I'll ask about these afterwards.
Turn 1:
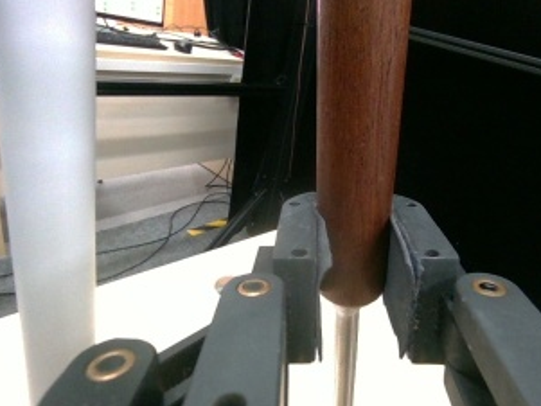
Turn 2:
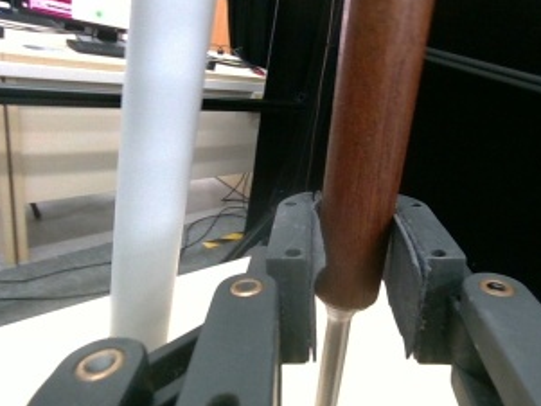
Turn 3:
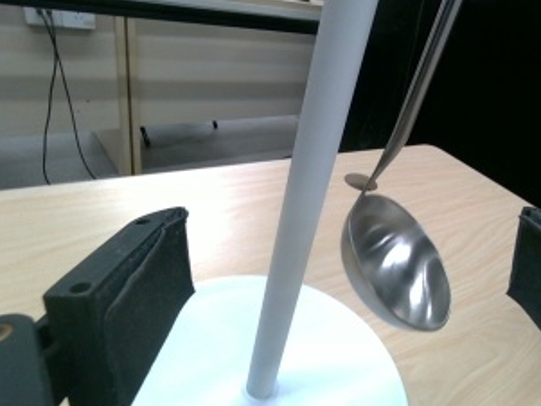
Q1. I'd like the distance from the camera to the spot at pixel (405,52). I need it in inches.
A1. About 53.4 inches from the camera.

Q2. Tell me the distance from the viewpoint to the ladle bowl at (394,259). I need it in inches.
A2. The camera is 6.6 inches from the ladle bowl at (394,259).

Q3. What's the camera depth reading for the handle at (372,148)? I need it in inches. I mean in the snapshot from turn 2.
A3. The depth is 3.3 inches.

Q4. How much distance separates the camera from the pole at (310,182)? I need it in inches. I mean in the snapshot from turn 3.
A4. 6.4 inches from the camera.

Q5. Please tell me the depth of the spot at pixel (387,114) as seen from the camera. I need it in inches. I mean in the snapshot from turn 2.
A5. Estimated at 3.2 inches.

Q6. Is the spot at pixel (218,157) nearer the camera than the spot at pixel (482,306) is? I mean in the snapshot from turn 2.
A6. nope

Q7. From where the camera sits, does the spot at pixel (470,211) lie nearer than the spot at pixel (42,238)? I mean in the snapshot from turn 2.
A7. yep

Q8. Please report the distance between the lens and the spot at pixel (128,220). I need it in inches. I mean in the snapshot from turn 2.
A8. Around 4.4 inches.

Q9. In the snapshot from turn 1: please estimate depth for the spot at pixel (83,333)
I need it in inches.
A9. The spot at pixel (83,333) sits about 4.7 inches away.

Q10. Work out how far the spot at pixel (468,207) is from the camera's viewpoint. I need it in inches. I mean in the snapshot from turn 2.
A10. Estimated at 45.2 inches.

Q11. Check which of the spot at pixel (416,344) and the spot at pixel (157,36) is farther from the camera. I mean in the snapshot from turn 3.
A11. It would be the spot at pixel (157,36).

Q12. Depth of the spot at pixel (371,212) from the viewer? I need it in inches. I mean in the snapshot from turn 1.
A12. Roughly 3.5 inches.

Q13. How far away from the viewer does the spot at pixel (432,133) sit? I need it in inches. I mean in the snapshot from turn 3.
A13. Roughly 55.7 inches from the viewpoint.

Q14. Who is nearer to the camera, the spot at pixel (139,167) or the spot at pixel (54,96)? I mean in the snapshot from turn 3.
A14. The spot at pixel (54,96) is closer.

